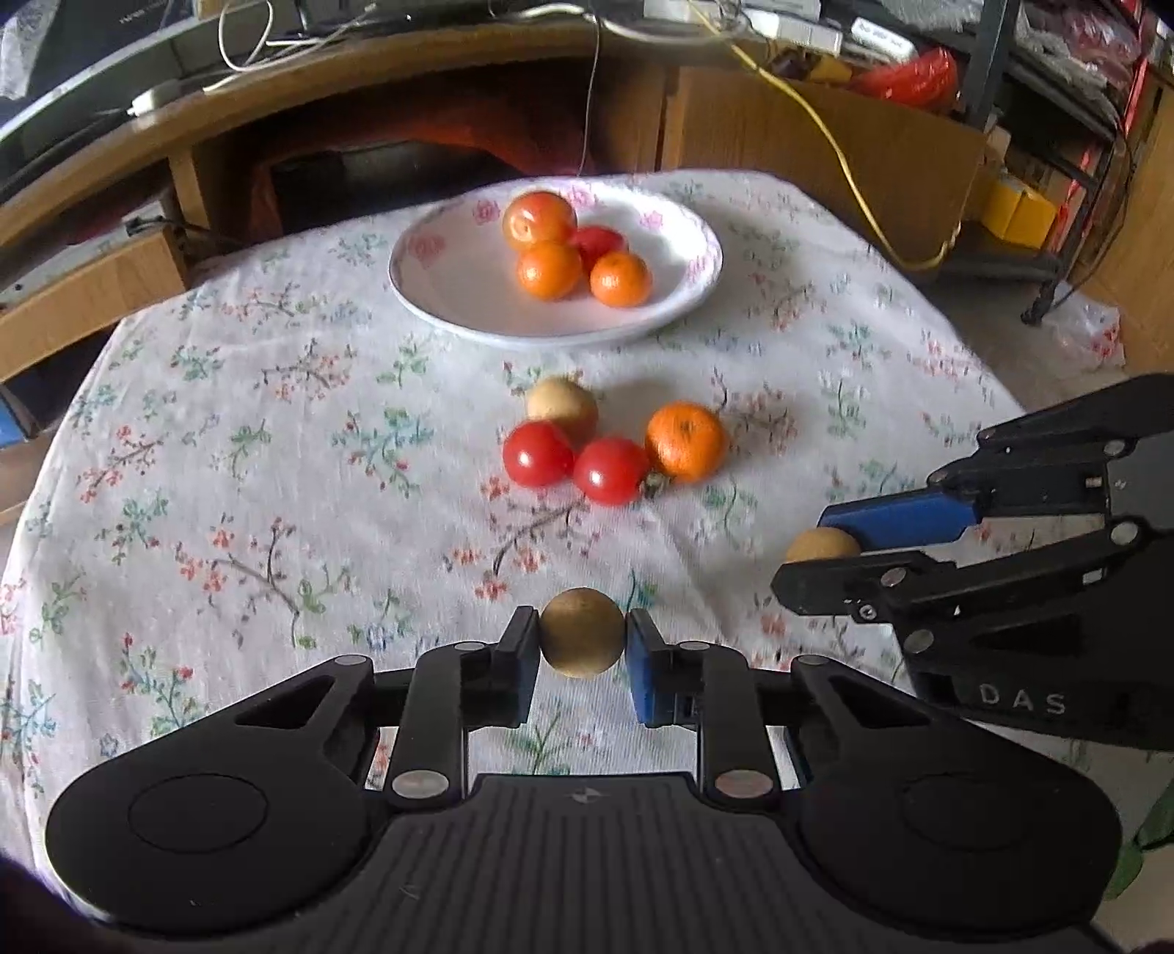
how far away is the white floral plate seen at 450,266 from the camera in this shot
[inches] Roughly 11.4 inches
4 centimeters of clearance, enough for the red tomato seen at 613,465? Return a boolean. True
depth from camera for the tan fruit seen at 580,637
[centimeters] Roughly 13.7 centimeters
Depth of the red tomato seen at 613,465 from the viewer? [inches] Roughly 7.8 inches
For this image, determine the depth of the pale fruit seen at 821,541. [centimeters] Roughly 16.3 centimeters
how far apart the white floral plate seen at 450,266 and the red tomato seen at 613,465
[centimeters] Roughly 17.6 centimeters
